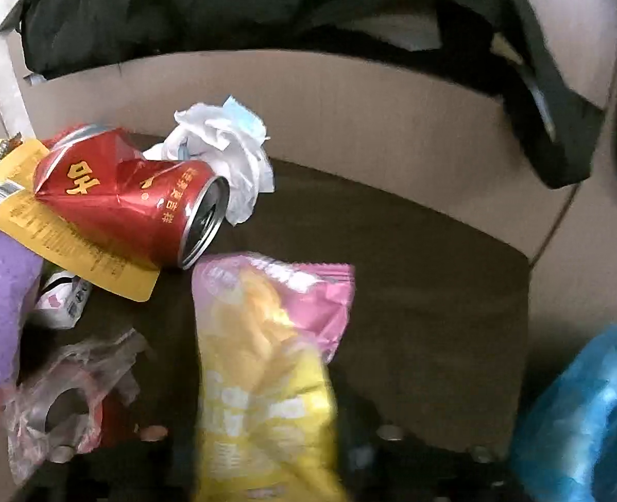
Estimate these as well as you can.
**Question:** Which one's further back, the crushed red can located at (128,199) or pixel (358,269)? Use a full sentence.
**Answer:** Ranking the crushed red can located at (128,199) and pixel (358,269) by depth, the farther comes out as pixel (358,269).

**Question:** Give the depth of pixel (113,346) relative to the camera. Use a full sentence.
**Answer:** The distance from the camera to pixel (113,346) is 5.0 inches.

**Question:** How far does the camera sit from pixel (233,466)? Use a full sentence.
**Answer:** The range from the camera to pixel (233,466) is 2.8 inches.

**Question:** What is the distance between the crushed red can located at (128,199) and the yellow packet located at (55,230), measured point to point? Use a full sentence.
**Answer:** The Euclidean distance from the crushed red can located at (128,199) to the yellow packet located at (55,230) measures 2.2 inches.

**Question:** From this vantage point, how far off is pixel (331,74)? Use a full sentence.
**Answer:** The photo places pixel (331,74) at a depth of 7.6 inches.

